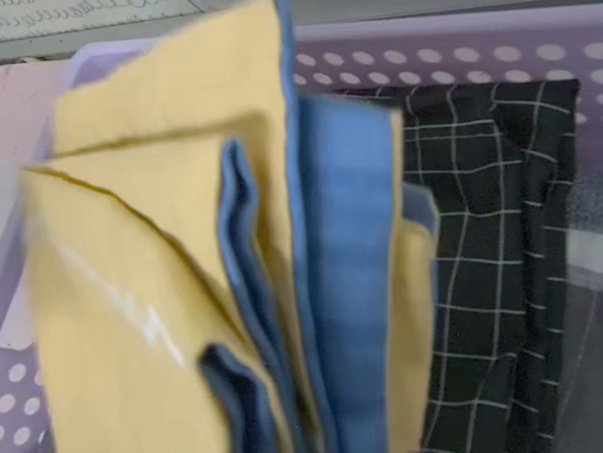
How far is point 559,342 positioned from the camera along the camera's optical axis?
0.681 feet

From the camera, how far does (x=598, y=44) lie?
0.184m

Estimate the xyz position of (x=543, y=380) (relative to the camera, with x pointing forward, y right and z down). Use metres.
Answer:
(0.207, 0.082, 0.047)

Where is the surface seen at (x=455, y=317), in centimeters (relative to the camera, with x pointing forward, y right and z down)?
(21.5, 5.5, 2.9)

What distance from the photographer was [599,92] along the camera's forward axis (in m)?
0.207

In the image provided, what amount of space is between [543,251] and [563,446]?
5.9 centimetres

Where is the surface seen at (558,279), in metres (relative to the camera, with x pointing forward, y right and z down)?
(0.208, 0.089, 0.016)

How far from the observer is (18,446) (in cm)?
34.0

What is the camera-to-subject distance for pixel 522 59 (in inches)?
8.00

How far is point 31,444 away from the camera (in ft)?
1.130

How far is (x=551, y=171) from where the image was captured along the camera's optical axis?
207 millimetres

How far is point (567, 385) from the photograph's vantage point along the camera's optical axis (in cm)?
20.5

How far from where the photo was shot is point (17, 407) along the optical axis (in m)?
0.337
